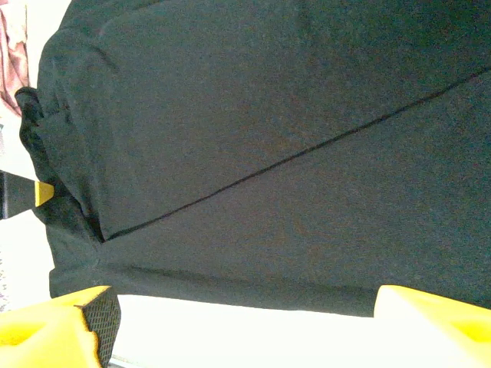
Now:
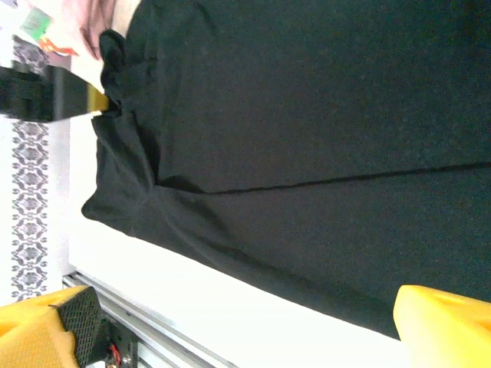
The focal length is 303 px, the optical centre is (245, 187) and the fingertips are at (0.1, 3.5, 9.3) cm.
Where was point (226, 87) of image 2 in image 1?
[140, 115]
